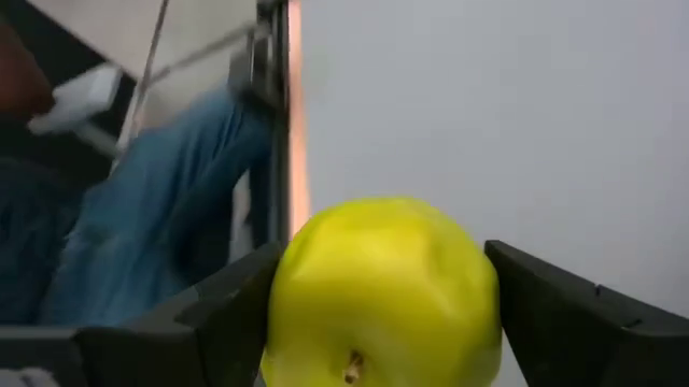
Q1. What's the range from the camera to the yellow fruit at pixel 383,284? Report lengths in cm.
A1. Around 7.8 cm.

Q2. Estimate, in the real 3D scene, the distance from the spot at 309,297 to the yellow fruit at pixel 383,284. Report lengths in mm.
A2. Around 18 mm.

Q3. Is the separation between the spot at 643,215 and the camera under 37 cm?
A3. Yes.

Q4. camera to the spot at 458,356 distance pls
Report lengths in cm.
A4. Around 7.6 cm.

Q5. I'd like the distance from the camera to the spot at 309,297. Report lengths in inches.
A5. Around 3.2 in.

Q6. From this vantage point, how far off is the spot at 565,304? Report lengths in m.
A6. Around 0.069 m.

